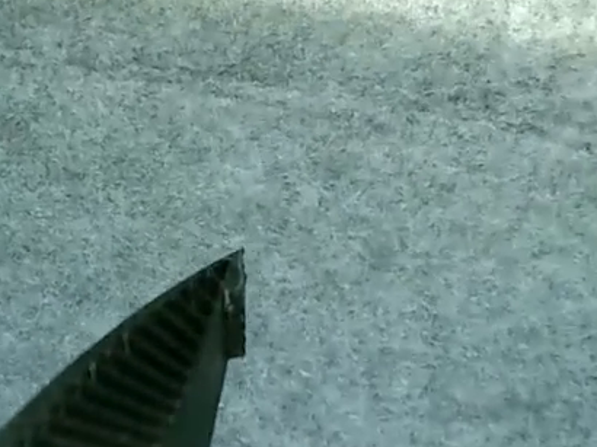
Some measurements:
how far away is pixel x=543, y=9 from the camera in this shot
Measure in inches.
Approximately 7 in

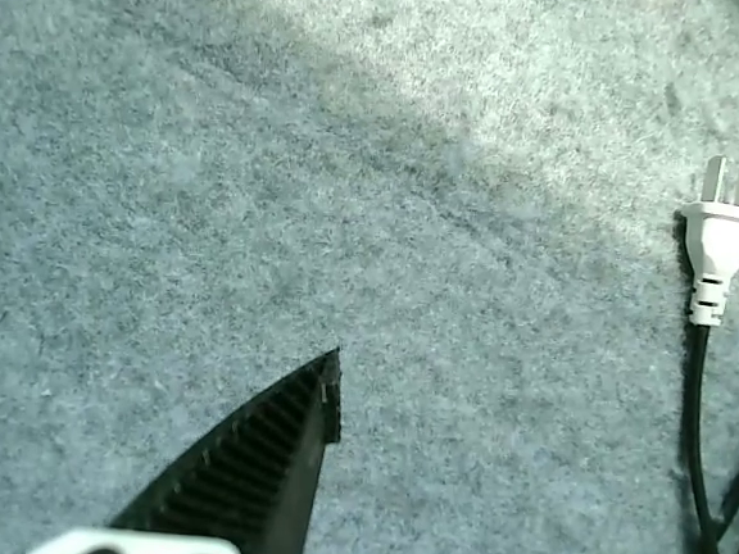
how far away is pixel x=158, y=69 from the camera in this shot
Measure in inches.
Approximately 7 in

